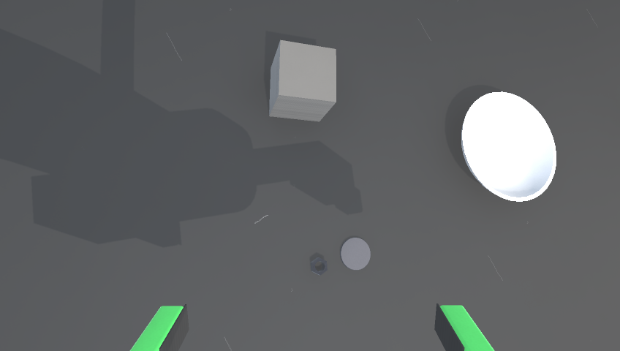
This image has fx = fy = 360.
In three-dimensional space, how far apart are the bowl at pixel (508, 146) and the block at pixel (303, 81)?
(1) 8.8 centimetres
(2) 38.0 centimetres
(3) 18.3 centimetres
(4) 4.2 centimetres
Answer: 3
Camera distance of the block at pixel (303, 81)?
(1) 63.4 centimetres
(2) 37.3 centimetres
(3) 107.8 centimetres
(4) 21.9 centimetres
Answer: 4
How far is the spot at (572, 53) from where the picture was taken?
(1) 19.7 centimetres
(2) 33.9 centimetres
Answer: 2
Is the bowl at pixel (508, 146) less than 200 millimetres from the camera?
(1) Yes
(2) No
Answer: 2
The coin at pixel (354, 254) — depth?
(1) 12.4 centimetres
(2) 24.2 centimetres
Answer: 2
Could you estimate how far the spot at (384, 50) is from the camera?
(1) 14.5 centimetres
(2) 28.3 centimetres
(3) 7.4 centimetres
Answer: 2
